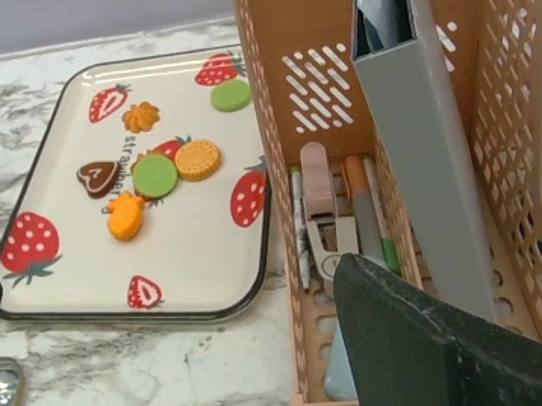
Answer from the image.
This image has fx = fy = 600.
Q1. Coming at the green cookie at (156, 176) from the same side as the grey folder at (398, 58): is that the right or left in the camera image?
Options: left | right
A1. right

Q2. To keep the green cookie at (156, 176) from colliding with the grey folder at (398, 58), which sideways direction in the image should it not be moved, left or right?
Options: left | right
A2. right

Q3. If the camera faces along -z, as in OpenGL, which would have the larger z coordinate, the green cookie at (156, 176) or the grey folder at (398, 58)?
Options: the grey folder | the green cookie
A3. the grey folder

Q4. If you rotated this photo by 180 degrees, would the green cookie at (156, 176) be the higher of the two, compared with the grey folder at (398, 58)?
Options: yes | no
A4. yes

